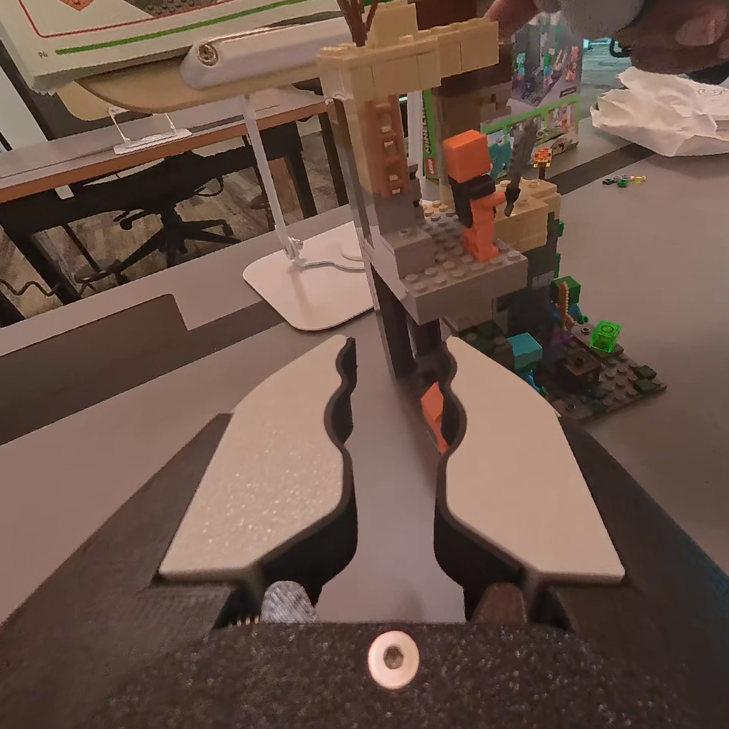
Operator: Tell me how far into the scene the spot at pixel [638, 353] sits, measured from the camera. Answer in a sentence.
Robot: Looking through the camera, the spot at pixel [638, 353] is about 236 mm away.
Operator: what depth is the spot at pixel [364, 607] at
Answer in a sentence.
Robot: The distance from the camera to the spot at pixel [364, 607] is 166 mm.
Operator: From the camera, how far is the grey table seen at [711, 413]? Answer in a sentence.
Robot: From the viewpoint of this photo, the grey table seen at [711, 413] is 194 mm away.
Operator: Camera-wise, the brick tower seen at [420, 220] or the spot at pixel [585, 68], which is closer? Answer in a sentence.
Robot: In the comparison between the brick tower seen at [420, 220] and the spot at pixel [585, 68], the closer to the camera is the brick tower seen at [420, 220].
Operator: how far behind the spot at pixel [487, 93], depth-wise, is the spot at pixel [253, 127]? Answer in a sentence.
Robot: Behind the spot at pixel [487, 93], at a greater camera distance, sits the spot at pixel [253, 127], by 154 mm.
